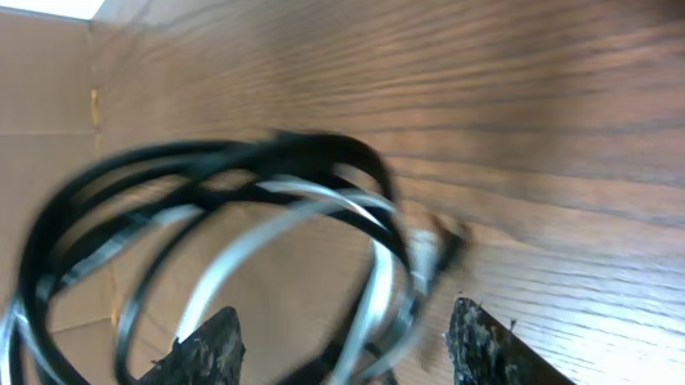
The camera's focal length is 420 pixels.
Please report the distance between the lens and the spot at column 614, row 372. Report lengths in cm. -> 17.5 centimeters from the camera.
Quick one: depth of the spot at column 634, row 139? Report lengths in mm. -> Roughly 163 millimeters from the viewpoint.
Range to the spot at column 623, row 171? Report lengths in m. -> 0.167 meters or so.
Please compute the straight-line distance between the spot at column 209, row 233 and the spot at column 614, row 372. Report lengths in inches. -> Close to 15.5 inches.
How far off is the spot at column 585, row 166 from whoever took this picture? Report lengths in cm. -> Depth: 17.7 centimeters.
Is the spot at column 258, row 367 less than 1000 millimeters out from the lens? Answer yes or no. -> yes
